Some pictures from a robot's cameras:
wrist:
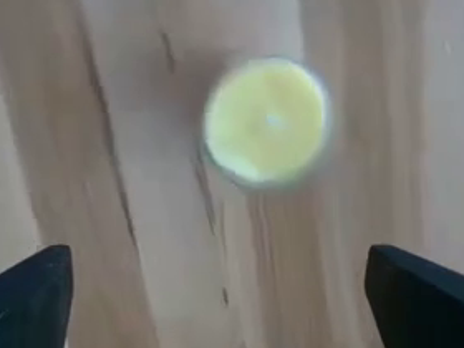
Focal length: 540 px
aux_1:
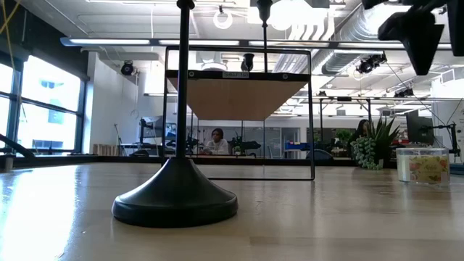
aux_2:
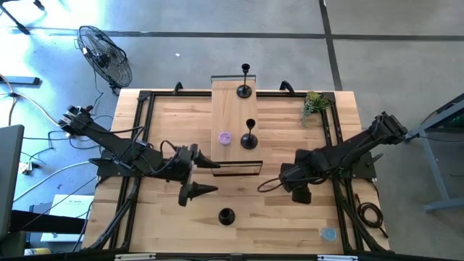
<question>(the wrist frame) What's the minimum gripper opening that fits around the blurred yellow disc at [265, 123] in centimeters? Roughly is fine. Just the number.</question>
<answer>5</answer>
